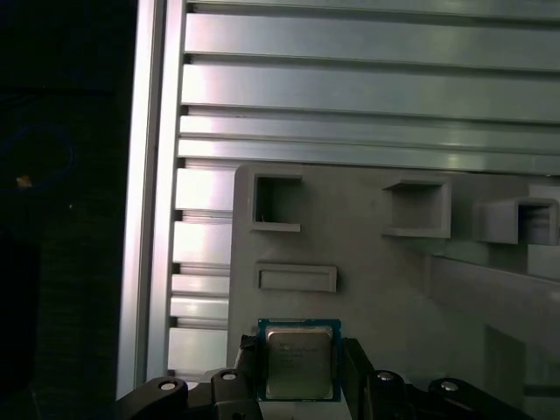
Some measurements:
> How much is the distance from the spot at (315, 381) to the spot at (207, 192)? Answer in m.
That's roughly 0.159 m.
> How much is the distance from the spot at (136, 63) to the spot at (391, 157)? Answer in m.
That's roughly 0.207 m.
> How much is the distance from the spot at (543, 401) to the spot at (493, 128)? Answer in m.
That's roughly 0.209 m.
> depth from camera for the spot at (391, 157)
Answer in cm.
It's 26.1 cm away.
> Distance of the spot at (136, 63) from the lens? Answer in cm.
That's 26.3 cm.
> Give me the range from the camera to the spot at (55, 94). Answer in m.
It's about 1.134 m away.
